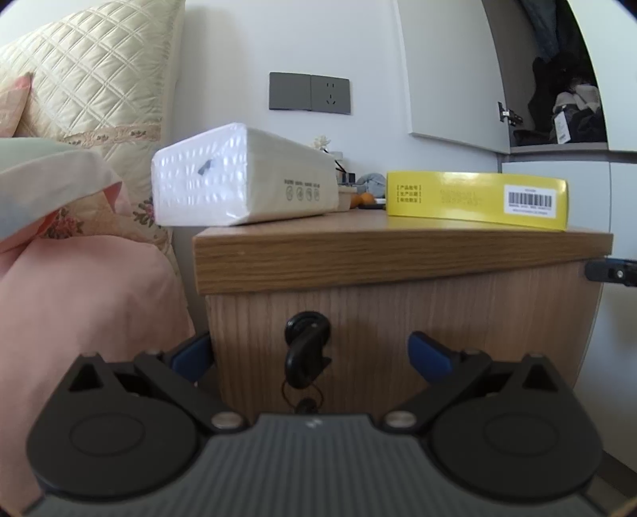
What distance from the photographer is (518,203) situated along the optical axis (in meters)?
0.186

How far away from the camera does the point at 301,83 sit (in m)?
0.527

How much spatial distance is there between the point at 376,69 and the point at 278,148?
0.565 m

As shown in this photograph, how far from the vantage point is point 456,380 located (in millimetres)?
74

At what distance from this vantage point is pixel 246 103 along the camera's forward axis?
1.675ft

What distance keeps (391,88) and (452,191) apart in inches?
19.86

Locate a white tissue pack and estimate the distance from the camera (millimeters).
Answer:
[239, 175], 150 millimeters

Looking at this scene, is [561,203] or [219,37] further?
[219,37]

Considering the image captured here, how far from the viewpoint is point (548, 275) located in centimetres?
18.3

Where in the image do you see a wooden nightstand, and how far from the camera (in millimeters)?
(358, 259), 132 millimeters

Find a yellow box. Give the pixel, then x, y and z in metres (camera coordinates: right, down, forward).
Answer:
(477, 197), at (0.129, -0.054, 0.207)

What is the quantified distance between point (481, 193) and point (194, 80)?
55.5 cm

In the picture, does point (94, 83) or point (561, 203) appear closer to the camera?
point (561, 203)

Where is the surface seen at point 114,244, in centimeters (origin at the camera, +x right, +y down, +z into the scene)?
(-23.4, -2.3, 28.3)

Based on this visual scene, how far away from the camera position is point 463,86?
1.961 ft

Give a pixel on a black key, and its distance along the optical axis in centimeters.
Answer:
[306, 349], 11.5 centimeters

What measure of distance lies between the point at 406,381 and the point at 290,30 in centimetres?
67.9

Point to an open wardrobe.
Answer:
(565, 99)

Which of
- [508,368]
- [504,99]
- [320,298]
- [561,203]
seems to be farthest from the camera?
[504,99]

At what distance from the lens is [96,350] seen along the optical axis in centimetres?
13.6

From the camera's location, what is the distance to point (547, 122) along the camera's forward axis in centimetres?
60.4

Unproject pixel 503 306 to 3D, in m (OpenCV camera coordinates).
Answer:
(0.130, 0.029, 0.174)
